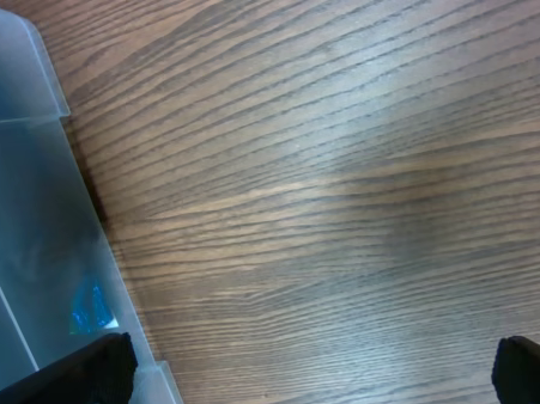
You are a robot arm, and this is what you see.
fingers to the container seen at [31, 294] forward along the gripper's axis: 12.3 cm.
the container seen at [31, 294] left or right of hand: Left.
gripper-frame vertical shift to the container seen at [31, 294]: 7.3 cm down.
